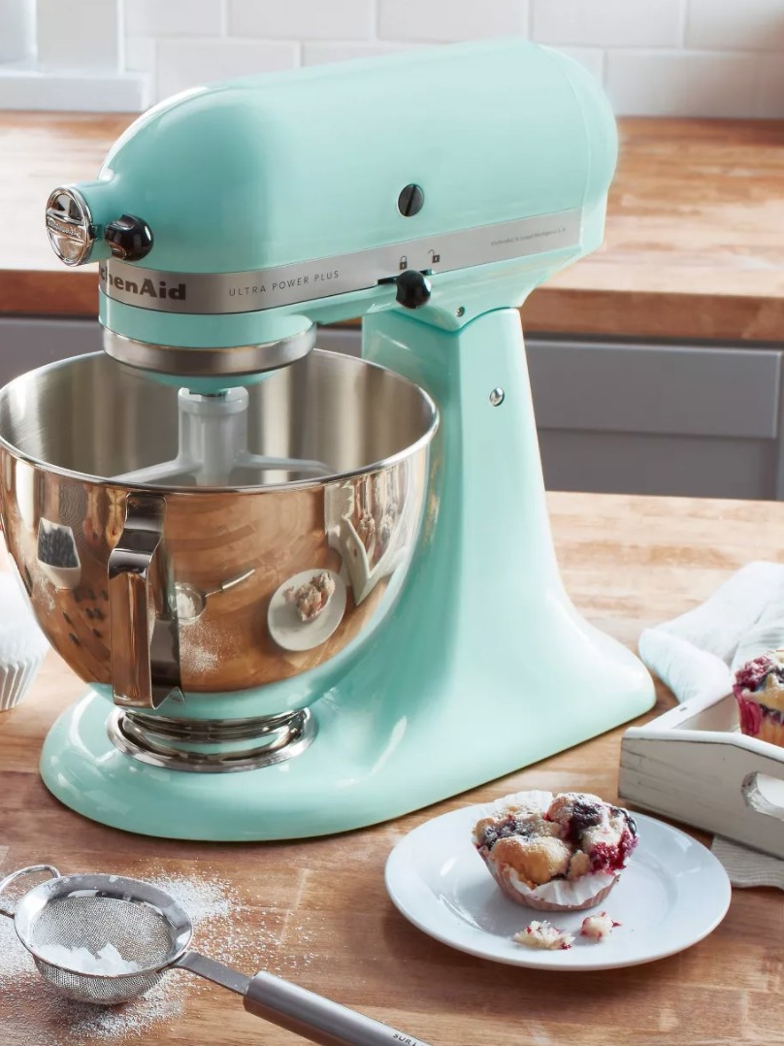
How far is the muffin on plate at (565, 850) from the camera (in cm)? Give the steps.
Edges: (473, 844), (637, 844)
Real size: about 7.7 cm
Size in pixels = 637 - 473 = 164 px
Focal length: about 3300 px
Distance from the camera = focal length * real size / size in pixels = 3300 * 7.7 / 164 = 154.9 cm
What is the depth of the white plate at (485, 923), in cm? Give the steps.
Edges: (383, 873), (730, 903)
Real size: about 16.4 cm
Size in pixels = sqrt((730 - 383)^2 + (903 - 873)^2) = 348 px
Distance from the camera = focal length * real size / size in pixels = 3300 * 16.4 / 348 = 155.5 cm
